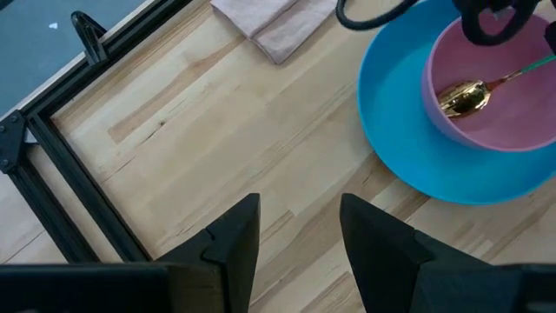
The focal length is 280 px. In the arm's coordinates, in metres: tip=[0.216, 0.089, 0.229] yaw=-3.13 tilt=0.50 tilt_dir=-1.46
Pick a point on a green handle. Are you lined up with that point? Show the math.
Green handle: at (532, 66)
Spot straight below the gripper: (300, 203)
Error right in the image ≈ 0.251 m
Error up in the image ≈ 0.144 m
Image right, in the arm's axes = (cos(yaw), sin(yaw)) = (cos(-3.13), sin(-3.13)) = (-1.000, -0.012)
Image up, in the arm's axes = (-sin(yaw), cos(yaw)) = (0.012, -1.000)
Move = error right * image right + error up * image up = 0.251 * (-1.000, -0.012) + 0.144 * (0.012, -1.000) = (-0.249, -0.147) m
Target = tip + move = (0.216, 0.089) + (-0.249, -0.147) = (-0.033, -0.058) m
Distance to move = sqrt((-0.249)^2 + (-0.147)^2) = 0.289 m
Lined up (within 0.02 m)? 0.289 >= 0.02, so no
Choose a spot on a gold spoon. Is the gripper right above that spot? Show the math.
Gold spoon: at (464, 98)
Spot straight below the gripper: (300, 203)
Error right in the image ≈ 0.188 m
Error up in the image ≈ 0.117 m
Image right, in the arm's axes = (cos(yaw), sin(yaw)) = (cos(-3.13), sin(-3.13)) = (-1.000, -0.012)
Image up, in the arm's axes = (-sin(yaw), cos(yaw)) = (0.012, -1.000)
Move = error right * image right + error up * image up = 0.188 * (-1.000, -0.012) + 0.117 * (0.012, -1.000) = (-0.187, -0.119) m
Target = tip + move = (0.216, 0.089) + (-0.187, -0.119) = (0.029, -0.030) m
Distance to move = sqrt((-0.187)^2 + (-0.119)^2) = 0.222 m
Lined up (within 0.02 m)? 0.222 >= 0.02, so no
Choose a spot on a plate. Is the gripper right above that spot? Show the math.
Plate: at (464, 175)
Spot straight below the gripper: (300, 203)
Error right in the image ≈ 0.199 m
Error up in the image ≈ 0.032 m
Image right, in the arm's axes = (cos(yaw), sin(yaw)) = (cos(-3.13), sin(-3.13)) = (-1.000, -0.012)
Image up, in the arm's axes = (-sin(yaw), cos(yaw)) = (0.012, -1.000)
Move = error right * image right + error up * image up = 0.199 * (-1.000, -0.012) + 0.032 * (0.012, -1.000) = (-0.199, -0.034) m
Target = tip + move = (0.216, 0.089) + (-0.199, -0.034) = (0.017, 0.055) m
Distance to move = sqrt((-0.199)^2 + (-0.034)^2) = 0.202 m
Lined up (within 0.02 m)? 0.202 >= 0.02, so no
